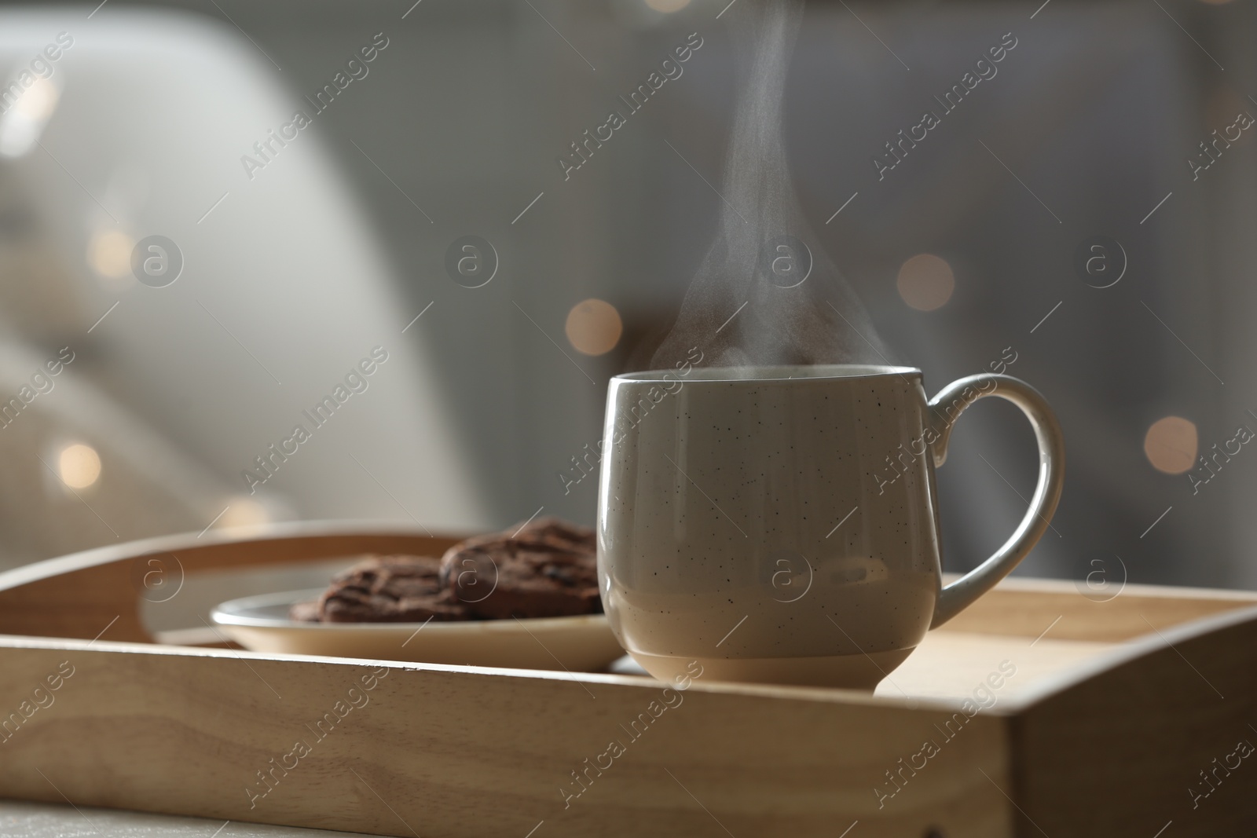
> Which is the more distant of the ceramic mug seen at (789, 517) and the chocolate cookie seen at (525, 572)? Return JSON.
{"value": "chocolate cookie"}
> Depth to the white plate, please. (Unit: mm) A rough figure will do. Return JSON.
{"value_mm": 516}
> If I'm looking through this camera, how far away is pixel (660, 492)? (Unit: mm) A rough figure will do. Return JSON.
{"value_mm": 456}
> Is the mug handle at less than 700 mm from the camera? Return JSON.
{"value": true}
